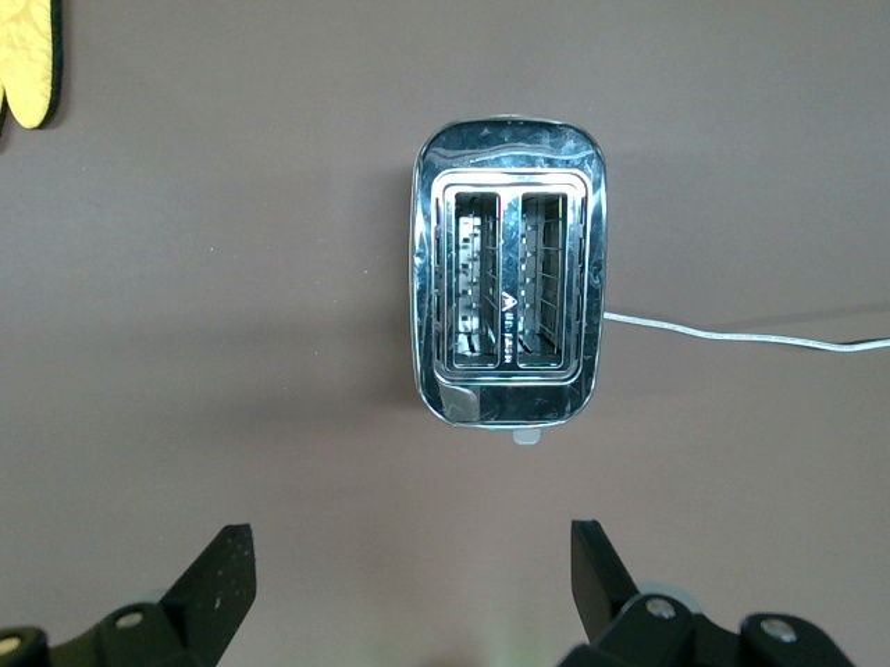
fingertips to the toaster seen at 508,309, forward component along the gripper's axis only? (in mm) 273 mm
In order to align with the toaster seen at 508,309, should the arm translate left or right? right
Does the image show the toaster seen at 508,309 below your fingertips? no
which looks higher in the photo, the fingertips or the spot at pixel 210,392 the spot at pixel 210,392
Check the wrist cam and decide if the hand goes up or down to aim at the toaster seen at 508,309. up
